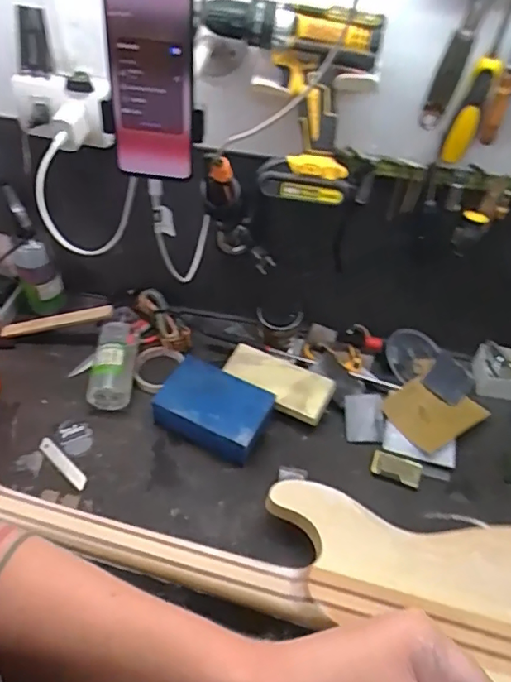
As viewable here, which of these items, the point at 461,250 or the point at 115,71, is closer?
the point at 115,71

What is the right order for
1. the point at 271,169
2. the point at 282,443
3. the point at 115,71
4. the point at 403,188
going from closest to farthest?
1. the point at 115,71
2. the point at 271,169
3. the point at 403,188
4. the point at 282,443

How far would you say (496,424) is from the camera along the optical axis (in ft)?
2.917

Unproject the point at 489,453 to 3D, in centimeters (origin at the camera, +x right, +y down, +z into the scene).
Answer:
(36.8, 17.6, 85.5)

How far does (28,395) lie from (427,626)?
0.743 m

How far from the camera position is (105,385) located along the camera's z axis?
0.828 metres

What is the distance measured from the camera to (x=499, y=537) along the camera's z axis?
2.374 ft

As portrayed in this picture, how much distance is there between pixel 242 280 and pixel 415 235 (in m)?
0.288

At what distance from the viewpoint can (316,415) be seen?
83.1 cm

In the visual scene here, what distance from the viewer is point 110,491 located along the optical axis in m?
0.784

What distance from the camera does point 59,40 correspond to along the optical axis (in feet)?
2.260

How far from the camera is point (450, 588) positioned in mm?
655

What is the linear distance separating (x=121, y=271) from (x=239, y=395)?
30.4 centimetres

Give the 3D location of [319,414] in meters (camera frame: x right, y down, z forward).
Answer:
(0.098, 0.112, 0.838)

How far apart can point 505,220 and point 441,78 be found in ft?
0.779

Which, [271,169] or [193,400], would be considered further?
[193,400]

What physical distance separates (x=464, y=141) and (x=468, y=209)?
0.349 ft

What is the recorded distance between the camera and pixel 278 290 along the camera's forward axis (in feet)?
3.063

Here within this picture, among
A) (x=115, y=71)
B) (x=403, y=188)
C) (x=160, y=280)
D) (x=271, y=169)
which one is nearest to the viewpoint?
(x=115, y=71)

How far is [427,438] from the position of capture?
881 millimetres

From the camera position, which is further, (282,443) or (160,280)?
(160,280)

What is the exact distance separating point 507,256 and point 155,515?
24.22 inches

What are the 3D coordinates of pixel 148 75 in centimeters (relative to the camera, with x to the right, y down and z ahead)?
(-9.2, -22.8, 47.0)
